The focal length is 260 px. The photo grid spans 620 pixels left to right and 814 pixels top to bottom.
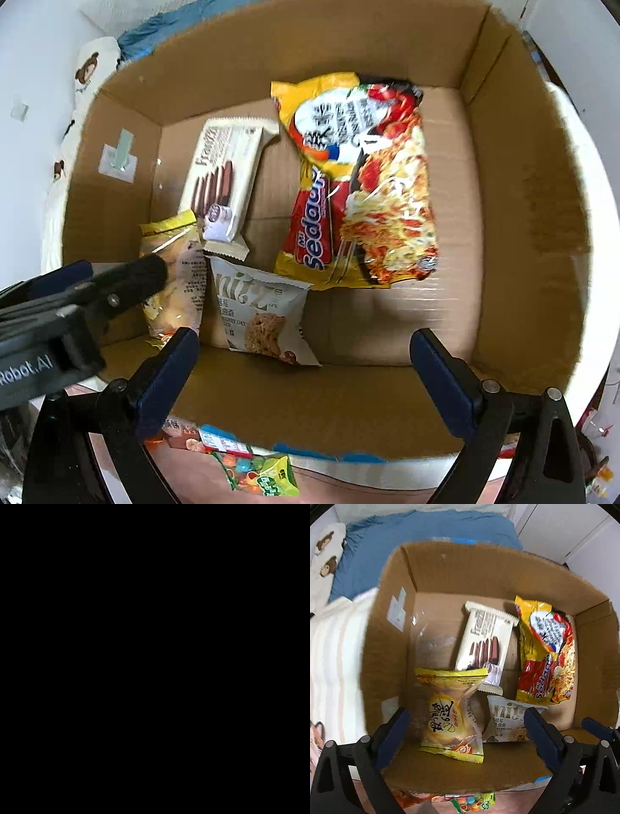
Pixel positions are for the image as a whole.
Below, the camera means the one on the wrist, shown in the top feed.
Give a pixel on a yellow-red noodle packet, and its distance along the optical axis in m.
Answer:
(363, 184), 0.141 m

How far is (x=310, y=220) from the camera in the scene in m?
0.150

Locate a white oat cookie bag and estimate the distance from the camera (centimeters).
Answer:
(263, 315), 14.7 centimeters

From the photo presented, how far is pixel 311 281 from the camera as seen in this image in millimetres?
157

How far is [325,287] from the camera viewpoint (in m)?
0.156

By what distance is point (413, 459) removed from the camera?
2.98 inches

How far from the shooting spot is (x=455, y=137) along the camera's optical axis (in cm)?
16.7

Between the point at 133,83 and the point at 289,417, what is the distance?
0.271 meters

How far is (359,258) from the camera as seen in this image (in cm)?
15.0

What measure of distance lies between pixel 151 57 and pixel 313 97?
0.133m

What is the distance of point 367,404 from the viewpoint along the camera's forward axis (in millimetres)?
125

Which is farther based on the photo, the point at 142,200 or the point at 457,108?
the point at 142,200

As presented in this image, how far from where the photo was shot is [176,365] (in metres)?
0.081

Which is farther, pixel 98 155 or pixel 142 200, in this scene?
pixel 142 200

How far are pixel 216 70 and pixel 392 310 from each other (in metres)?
0.227

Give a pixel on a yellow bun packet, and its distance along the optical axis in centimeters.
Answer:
(174, 282), 16.7 centimeters

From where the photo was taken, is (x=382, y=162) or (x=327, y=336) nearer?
(x=382, y=162)

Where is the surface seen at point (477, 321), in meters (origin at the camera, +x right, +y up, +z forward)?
(0.125, -0.051, 0.161)

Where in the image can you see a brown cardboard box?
(530, 222)

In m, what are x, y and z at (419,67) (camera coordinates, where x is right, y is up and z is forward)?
(0.084, 0.140, 0.150)

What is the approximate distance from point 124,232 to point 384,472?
1.076 feet

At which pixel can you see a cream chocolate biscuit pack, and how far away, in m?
[222, 184], 0.170 m
